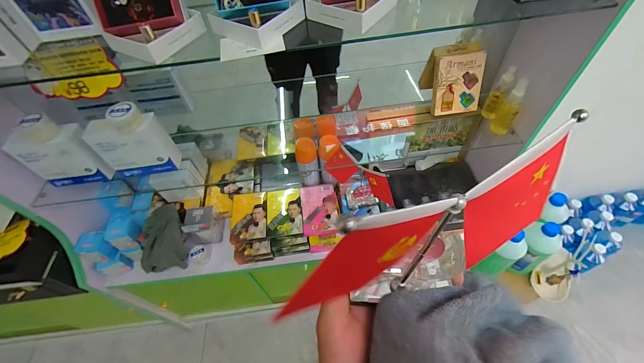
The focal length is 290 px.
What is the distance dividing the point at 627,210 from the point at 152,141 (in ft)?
5.980

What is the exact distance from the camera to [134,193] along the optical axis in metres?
0.935

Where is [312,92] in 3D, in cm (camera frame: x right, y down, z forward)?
(-5.5, -52.8, 171.5)

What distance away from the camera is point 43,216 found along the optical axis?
71.5 centimetres

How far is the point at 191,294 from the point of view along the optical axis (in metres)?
1.136

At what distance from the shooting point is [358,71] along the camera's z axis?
7.185ft

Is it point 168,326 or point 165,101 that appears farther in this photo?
point 168,326

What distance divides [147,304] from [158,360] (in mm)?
368

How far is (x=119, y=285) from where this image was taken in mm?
933

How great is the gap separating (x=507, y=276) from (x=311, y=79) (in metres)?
1.272

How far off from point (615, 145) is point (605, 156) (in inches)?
2.16

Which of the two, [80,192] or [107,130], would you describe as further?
[80,192]

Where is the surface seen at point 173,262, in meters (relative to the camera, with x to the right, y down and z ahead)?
(-0.430, 0.234, 0.836)

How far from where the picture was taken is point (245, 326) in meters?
1.297

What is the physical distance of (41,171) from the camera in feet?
2.151

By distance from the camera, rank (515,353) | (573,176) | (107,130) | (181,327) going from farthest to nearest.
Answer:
(573,176)
(181,327)
(107,130)
(515,353)

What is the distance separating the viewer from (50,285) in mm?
758

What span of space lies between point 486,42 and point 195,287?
1.248 meters

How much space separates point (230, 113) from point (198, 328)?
1609mm

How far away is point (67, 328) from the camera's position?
4.326 ft

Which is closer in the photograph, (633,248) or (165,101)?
(165,101)

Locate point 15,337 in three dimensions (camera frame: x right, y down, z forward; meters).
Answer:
(-1.332, 0.677, 1.254)

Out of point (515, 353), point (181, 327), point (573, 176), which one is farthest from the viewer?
point (573, 176)
